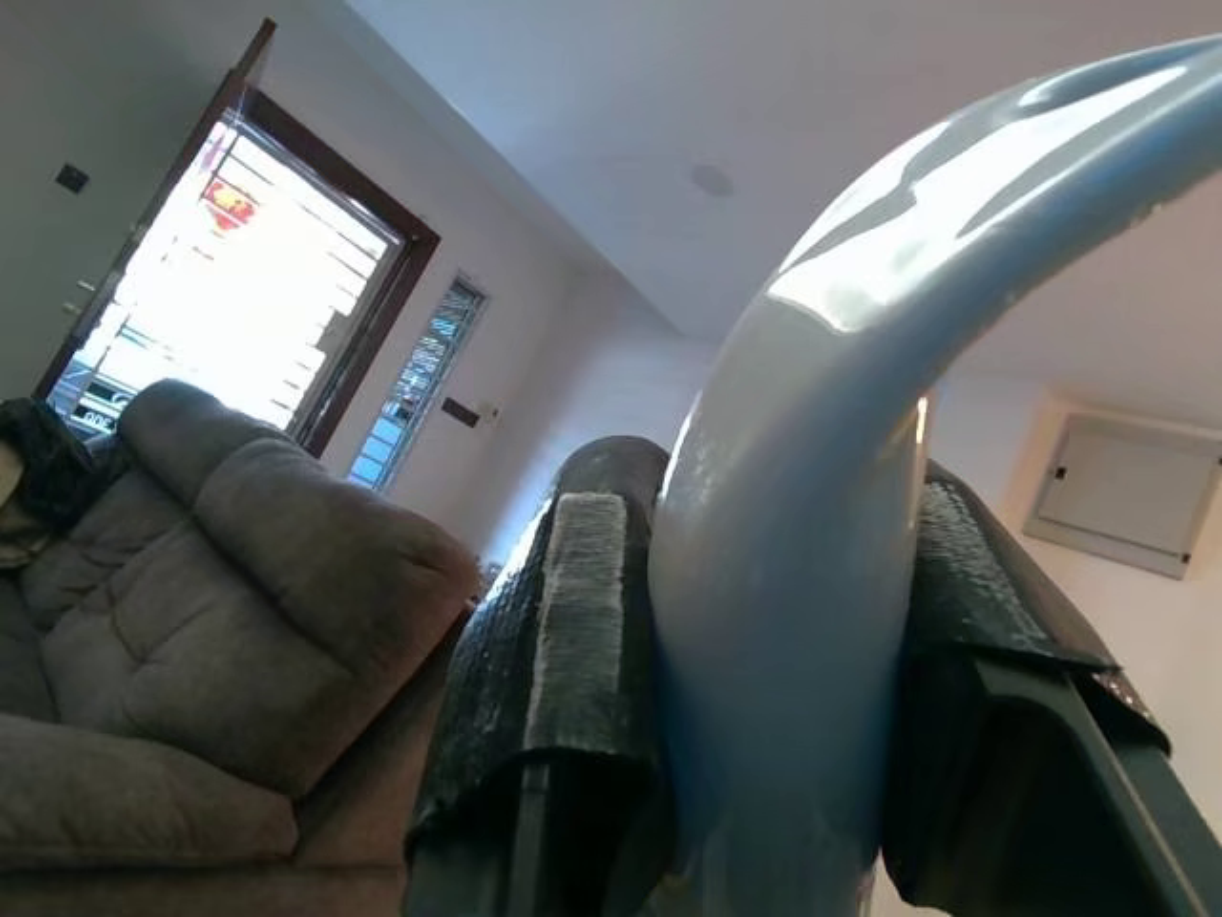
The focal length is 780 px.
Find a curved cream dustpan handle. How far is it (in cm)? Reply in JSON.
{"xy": [804, 734], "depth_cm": 6.0}
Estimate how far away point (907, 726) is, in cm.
6.2
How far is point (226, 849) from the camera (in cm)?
85.8
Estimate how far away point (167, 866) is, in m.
0.830
